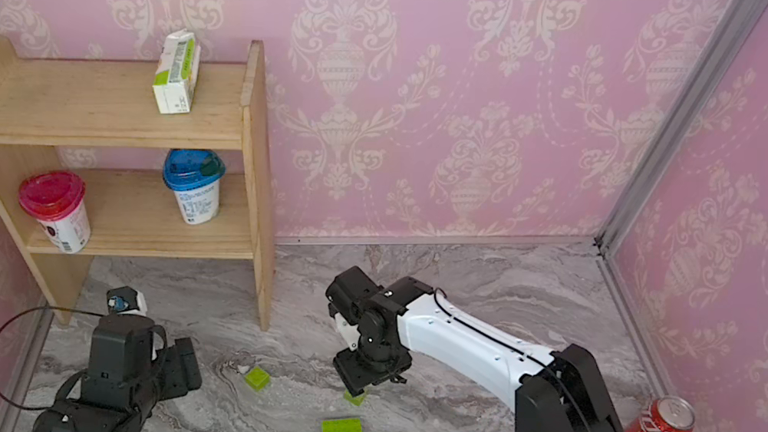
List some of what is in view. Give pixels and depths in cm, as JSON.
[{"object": "green lego brick", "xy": [258, 378], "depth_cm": 99.8}, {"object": "wooden shelf unit", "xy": [73, 181], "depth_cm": 86.5}, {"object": "red soda can", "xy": [669, 420], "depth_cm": 84.2}, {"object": "blue lid cup", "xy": [195, 184], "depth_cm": 88.1}]
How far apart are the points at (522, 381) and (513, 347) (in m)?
0.05
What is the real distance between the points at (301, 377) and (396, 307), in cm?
37.7
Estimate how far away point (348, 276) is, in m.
0.79
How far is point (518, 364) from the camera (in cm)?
56.6
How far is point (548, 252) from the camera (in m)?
1.22
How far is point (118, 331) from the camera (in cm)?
56.9
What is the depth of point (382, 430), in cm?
95.5
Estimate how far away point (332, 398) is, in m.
0.99
